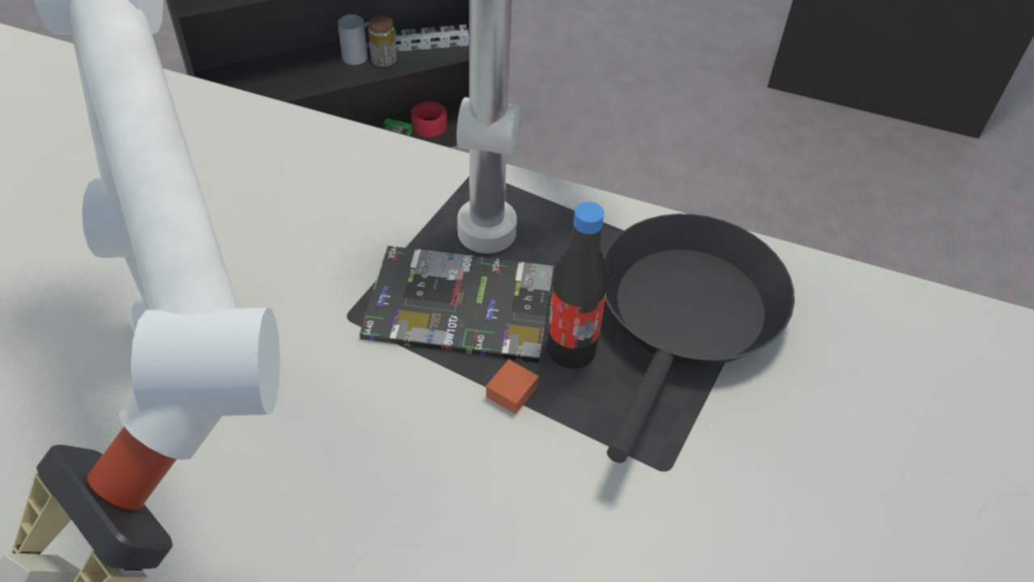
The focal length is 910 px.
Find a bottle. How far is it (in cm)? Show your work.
Pixel: (578, 292)
Endpoints: (553, 281), (606, 289)
Apparent size = sqrt((606 - 553)^2 + (289 - 281)^2) = 54 px
True size: about 5.8 cm
Distance from the camera = focal length * true size / apparent size = 910 * 5.8 / 54 = 97.7 cm
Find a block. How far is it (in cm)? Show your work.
Pixel: (511, 386)
Endpoints: (500, 405), (522, 368)
Apparent size = sqrt((522 - 500)^2 + (405 - 368)^2) = 43 px
True size: about 5.1 cm
Distance from the camera = focal length * true size / apparent size = 910 * 5.1 / 43 = 107.9 cm
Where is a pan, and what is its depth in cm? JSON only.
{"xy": [691, 300], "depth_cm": 115.7}
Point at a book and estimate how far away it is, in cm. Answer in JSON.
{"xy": [459, 304], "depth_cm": 113.1}
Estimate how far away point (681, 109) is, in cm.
276.4
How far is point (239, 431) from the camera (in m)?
1.014
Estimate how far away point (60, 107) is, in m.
1.369
